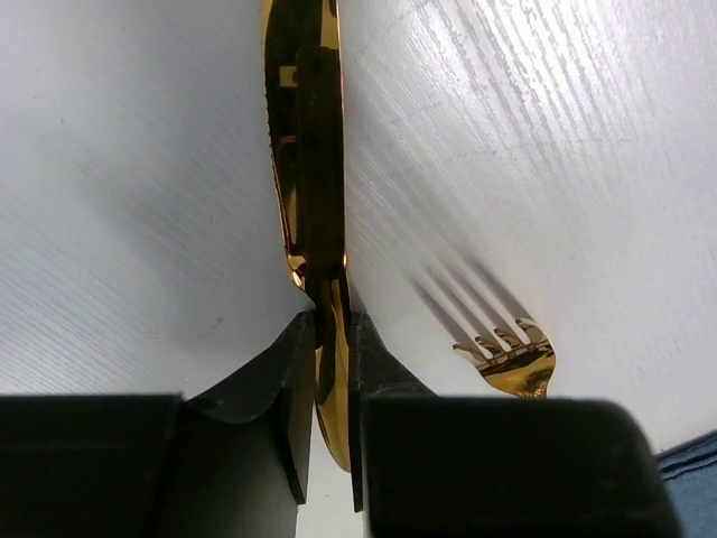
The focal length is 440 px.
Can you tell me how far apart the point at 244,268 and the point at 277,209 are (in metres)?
0.024

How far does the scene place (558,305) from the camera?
143 millimetres

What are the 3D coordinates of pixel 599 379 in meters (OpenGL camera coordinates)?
(0.093, -0.040, -0.163)

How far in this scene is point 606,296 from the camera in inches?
5.55

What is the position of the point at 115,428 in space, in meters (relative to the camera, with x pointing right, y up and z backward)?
(-0.018, -0.012, -0.033)

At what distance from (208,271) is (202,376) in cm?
4.9

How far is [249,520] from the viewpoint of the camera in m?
0.065

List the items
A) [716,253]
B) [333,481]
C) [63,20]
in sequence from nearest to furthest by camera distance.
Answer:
[63,20] < [716,253] < [333,481]

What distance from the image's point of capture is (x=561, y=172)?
0.117m

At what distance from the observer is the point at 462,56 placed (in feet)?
0.334

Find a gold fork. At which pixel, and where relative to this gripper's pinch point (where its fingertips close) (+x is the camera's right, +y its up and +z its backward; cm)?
(509, 360), offset (6.3, -1.5, -0.8)

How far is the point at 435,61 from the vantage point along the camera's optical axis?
102 mm

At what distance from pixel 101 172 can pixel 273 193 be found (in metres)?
0.047

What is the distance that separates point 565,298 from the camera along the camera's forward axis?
0.142 m

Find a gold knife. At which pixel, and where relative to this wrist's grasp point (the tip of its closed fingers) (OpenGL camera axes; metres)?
(318, 203), offset (-0.003, 0.036, 0.028)

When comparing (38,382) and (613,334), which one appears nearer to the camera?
(613,334)

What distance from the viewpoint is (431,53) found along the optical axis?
101mm

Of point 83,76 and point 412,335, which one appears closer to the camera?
point 83,76

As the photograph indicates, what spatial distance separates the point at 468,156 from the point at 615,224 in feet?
0.163
